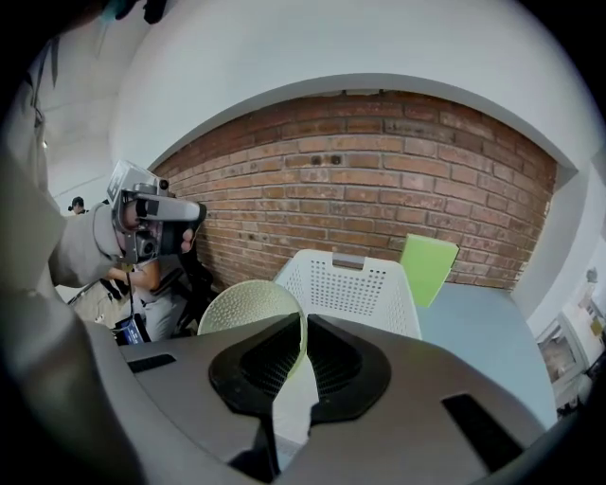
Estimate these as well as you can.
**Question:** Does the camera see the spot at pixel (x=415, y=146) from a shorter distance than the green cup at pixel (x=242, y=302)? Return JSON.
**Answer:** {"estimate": false}

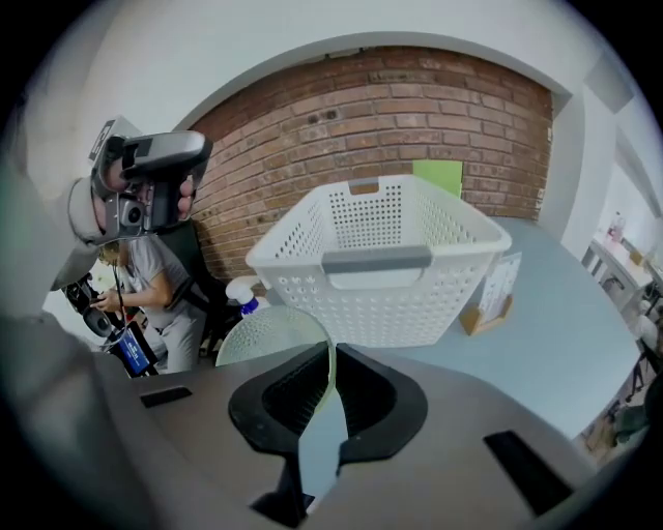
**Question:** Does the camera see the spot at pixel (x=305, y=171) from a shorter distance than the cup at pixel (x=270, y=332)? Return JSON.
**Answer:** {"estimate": false}

